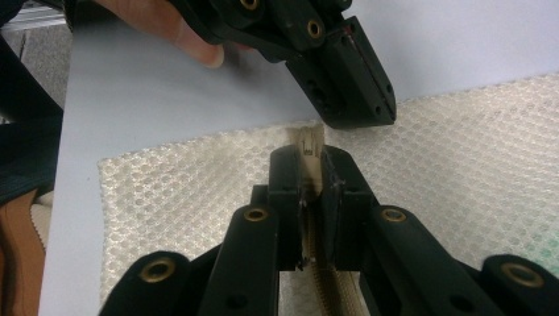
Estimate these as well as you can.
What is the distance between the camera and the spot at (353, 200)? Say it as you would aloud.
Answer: Sixty-seven millimetres.
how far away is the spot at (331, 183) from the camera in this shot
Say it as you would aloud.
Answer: Seventy-six millimetres.
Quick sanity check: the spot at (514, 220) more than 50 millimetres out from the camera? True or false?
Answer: True.
